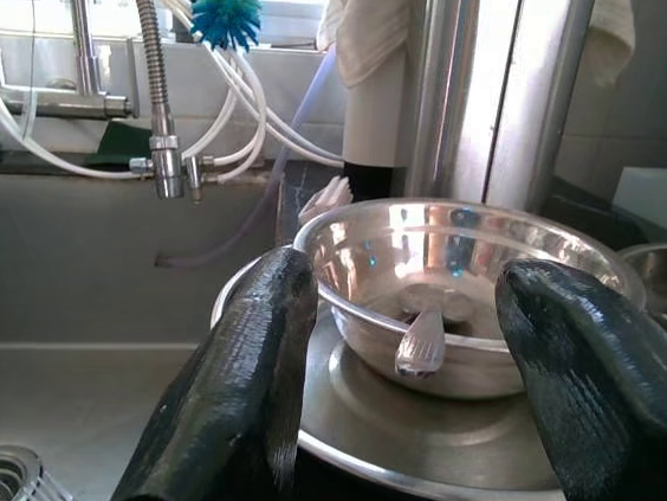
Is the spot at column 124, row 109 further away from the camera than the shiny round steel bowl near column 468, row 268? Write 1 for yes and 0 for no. 1
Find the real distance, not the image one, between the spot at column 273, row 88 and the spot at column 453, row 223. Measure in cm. approx. 35.2 centimeters
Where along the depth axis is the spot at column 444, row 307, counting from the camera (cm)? approx. 21.8 centimeters
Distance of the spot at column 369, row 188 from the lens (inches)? approx. 17.3 inches
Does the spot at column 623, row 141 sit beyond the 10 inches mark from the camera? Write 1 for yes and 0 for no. 1
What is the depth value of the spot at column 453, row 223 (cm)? approx. 24.2 centimeters
